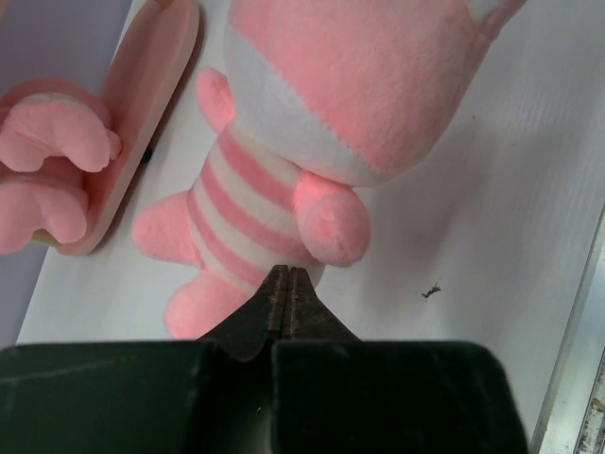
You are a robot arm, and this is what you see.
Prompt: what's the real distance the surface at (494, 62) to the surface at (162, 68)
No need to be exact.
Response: ~0.37 metres.

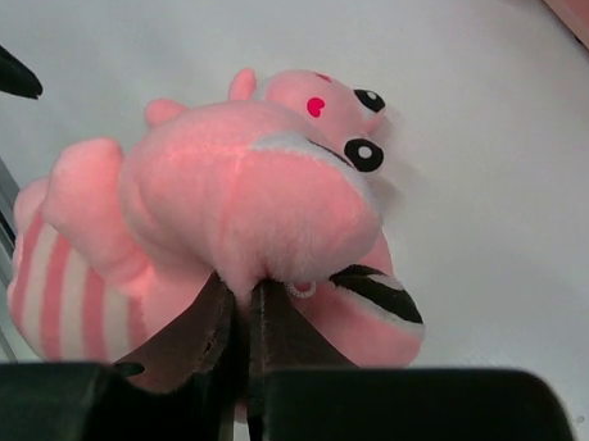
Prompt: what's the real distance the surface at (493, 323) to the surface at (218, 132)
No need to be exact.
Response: ~0.31 metres.

